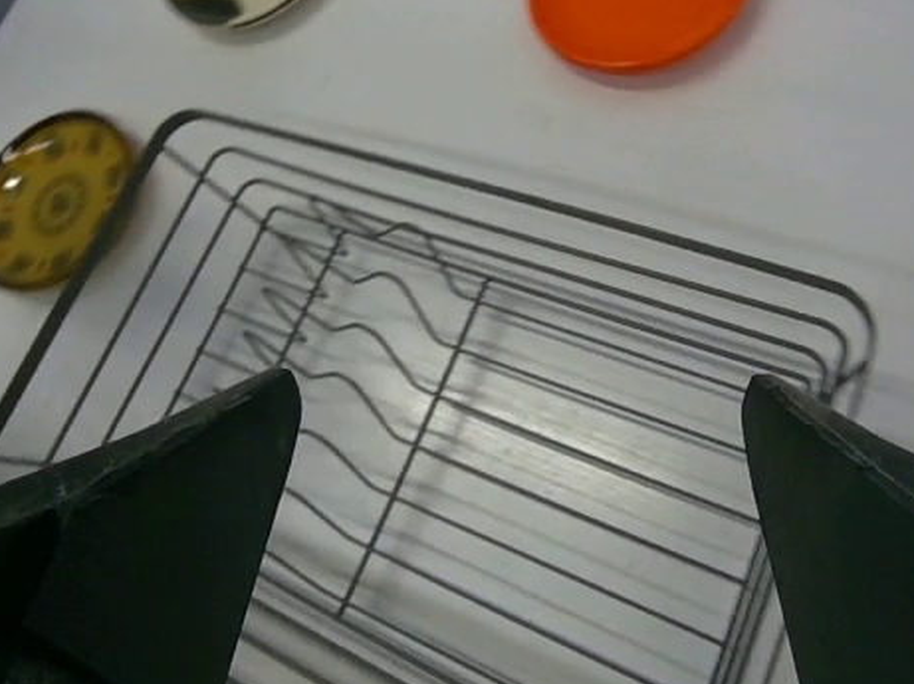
1. Do you know how far the fingertips are from the dish rack seen at (518,573)? No need to be exact.
Approx. 30 cm.
